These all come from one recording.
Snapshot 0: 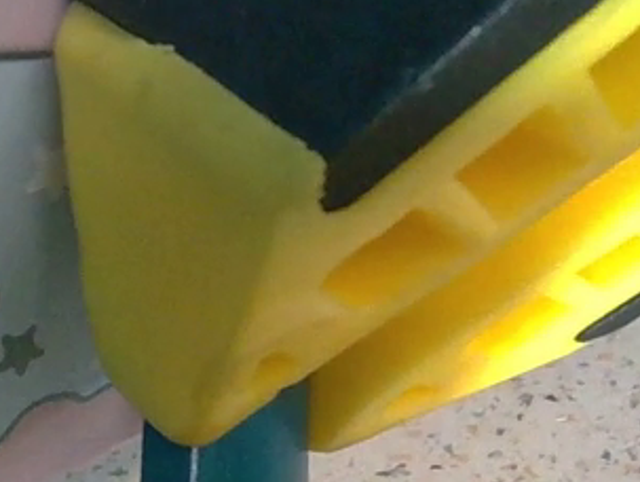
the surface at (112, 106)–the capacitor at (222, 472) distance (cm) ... 3.8
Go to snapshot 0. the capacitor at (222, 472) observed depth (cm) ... 8.2
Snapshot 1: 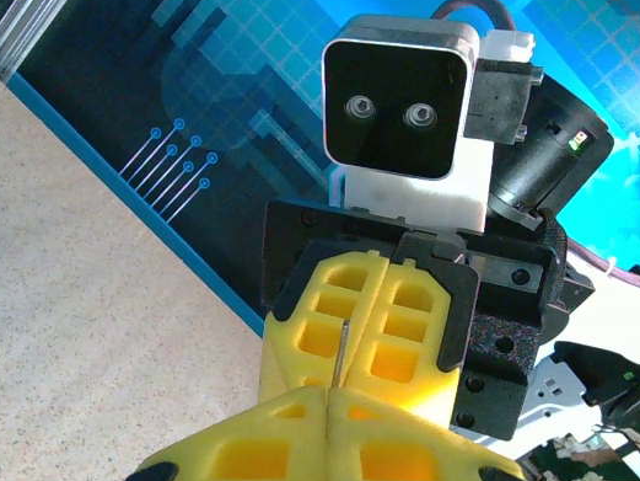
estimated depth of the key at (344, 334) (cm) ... 11.3
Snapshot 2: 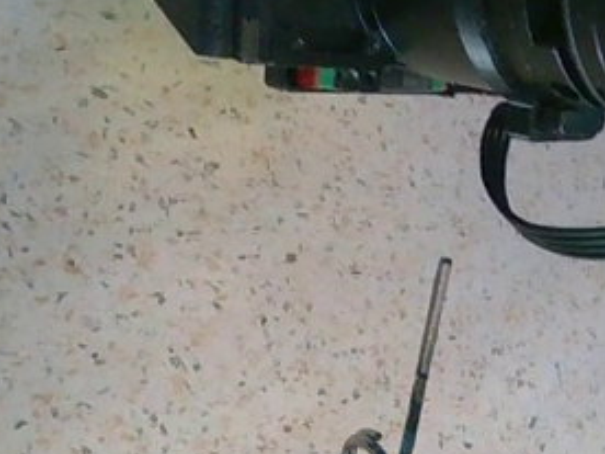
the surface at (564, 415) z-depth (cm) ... 31.1
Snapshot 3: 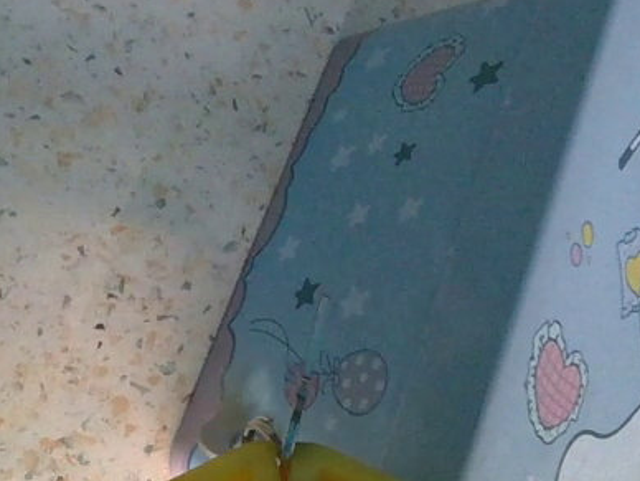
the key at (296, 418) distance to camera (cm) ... 10.2
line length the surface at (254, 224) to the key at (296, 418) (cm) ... 6.1
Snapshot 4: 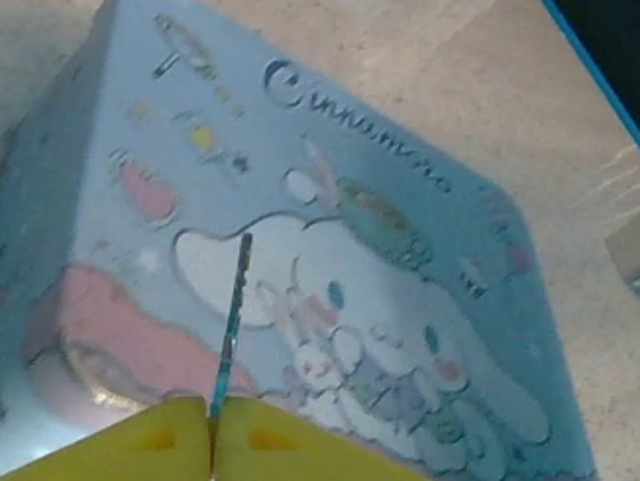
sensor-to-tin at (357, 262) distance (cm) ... 20.9
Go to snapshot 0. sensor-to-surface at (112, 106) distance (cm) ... 6.8
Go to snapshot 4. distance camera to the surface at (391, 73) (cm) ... 46.8
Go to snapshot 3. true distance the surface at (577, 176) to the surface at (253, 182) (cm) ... 7.7
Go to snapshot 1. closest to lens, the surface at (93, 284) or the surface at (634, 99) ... surface at (93, 284)
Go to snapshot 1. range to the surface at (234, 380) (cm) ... 63.2
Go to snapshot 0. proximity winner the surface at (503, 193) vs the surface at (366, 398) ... surface at (503, 193)
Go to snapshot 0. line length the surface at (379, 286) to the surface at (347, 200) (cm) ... 1.4
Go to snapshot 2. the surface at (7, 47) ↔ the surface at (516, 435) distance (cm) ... 20.5
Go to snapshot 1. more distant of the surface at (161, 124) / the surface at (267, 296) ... surface at (161, 124)
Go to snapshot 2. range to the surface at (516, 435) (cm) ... 29.5
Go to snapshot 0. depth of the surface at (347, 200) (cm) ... 5.5
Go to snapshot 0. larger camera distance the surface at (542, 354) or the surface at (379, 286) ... surface at (542, 354)
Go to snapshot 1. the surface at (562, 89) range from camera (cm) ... 20.0
